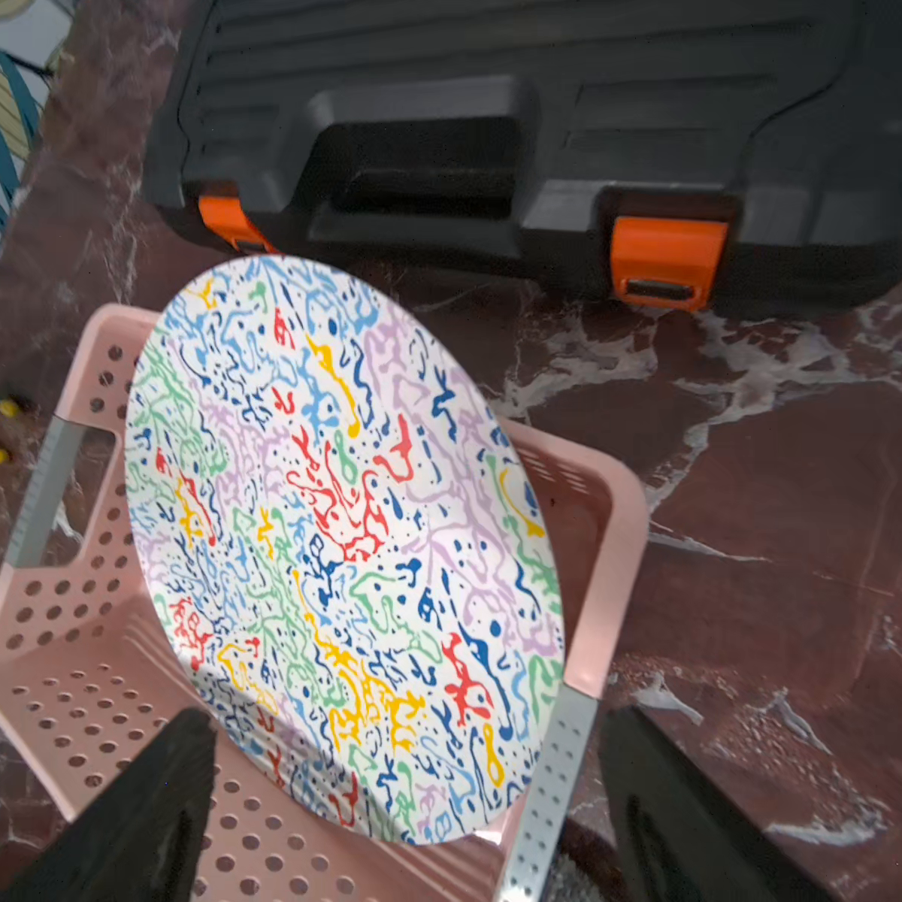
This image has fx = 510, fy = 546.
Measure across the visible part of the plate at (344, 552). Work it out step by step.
Actual size ≈ 24.2 cm
Opposite edges: (219, 266), (469, 832)
Size in the image = √((469 − 219)² + (832 − 266)²) = 619 px
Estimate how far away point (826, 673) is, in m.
0.192
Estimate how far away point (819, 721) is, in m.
0.190
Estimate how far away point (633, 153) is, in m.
0.175
